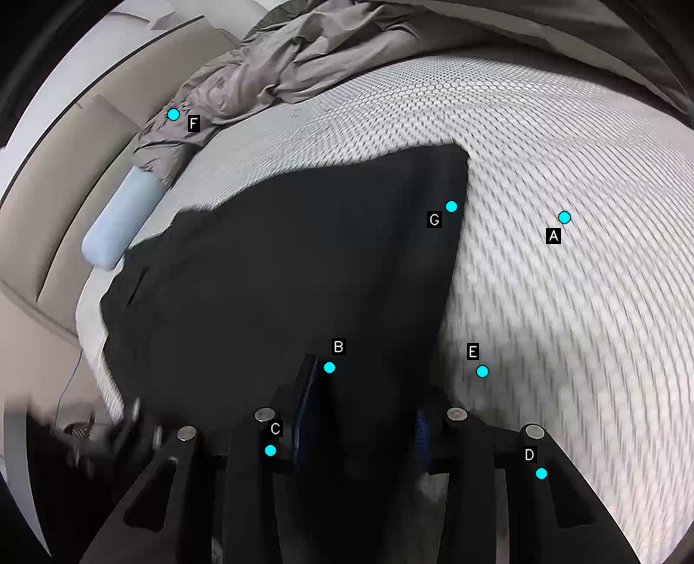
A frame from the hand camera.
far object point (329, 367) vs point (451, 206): Point (451, 206)
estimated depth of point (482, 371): 114mm
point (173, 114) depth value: 602mm
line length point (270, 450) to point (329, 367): 62mm
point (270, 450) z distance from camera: 64mm
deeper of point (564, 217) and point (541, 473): Point (564, 217)
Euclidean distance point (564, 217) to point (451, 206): 81mm
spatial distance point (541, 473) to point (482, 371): 71mm
